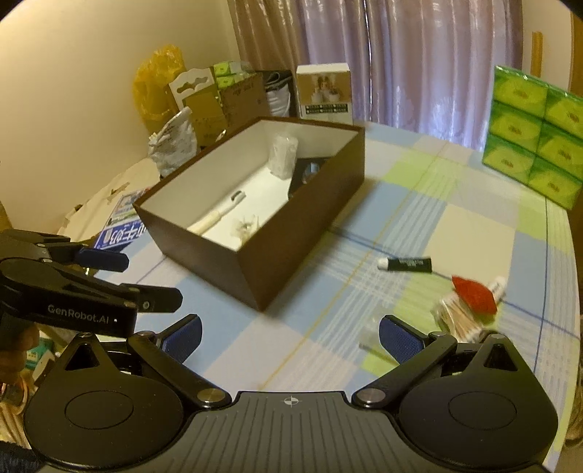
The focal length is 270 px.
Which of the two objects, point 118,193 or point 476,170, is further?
point 118,193

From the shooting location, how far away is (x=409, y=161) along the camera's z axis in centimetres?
55.2

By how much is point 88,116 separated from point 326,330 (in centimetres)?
173.9

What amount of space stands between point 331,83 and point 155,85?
1.219m

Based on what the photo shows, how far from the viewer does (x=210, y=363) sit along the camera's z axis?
307mm

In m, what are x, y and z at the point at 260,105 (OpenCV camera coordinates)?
(-0.162, -0.822, 1.383)

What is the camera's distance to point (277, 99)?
58.30 inches

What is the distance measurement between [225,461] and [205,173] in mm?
508

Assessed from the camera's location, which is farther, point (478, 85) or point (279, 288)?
point (478, 85)

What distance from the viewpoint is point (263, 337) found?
325 mm

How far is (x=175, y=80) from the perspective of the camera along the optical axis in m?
1.234

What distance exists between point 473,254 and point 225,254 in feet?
1.193

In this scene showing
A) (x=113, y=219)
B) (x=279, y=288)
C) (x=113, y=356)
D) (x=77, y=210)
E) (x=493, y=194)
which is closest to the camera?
(x=113, y=356)

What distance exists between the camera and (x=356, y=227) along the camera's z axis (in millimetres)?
434

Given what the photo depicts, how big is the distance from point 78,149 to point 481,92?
2.262m

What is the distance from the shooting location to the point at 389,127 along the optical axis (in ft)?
2.250

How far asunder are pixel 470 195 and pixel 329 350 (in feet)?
1.351

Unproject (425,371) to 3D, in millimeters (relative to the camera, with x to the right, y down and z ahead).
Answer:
(39, 35, 66)

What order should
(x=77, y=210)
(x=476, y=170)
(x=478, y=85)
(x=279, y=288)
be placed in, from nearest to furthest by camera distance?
(x=279, y=288)
(x=476, y=170)
(x=478, y=85)
(x=77, y=210)

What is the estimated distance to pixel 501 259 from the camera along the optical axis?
1.100 feet

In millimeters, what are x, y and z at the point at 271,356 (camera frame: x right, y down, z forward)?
(-21, 125, 306)

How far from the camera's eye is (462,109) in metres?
1.090

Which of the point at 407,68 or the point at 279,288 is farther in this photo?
the point at 407,68
